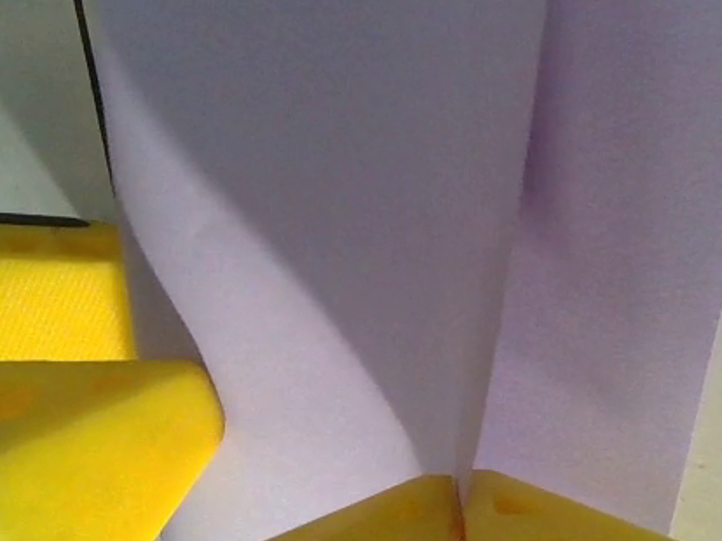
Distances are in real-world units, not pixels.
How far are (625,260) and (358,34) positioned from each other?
0.160 ft

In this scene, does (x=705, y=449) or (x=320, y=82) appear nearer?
(x=705, y=449)

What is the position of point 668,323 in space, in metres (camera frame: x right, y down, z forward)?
(0.037, 0.006, 0.079)

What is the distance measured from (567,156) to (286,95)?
49 mm

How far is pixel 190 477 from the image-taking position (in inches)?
4.54

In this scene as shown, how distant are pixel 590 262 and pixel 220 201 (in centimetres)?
7.6

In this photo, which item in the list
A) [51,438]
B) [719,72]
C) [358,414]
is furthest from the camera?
[358,414]

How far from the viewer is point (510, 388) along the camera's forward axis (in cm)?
10.0

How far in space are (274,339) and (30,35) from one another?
0.348ft

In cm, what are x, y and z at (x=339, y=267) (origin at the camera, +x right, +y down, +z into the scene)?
(-0.3, 0.0, 11.4)

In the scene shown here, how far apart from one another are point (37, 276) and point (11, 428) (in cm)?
5.5

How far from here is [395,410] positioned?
116 mm

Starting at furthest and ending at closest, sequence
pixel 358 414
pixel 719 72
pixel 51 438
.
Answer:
pixel 358 414 → pixel 51 438 → pixel 719 72

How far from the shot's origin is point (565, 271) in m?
0.087

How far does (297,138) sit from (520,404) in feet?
0.178

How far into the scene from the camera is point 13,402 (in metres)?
0.100

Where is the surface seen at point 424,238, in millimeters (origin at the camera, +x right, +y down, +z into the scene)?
(9, -5, 100)

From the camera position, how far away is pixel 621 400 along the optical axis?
0.087m

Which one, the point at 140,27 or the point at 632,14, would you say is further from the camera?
the point at 140,27

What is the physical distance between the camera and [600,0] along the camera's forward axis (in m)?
0.074

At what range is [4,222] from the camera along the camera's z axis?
15.7 cm

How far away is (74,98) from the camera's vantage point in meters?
0.172

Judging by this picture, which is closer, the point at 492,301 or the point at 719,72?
the point at 719,72
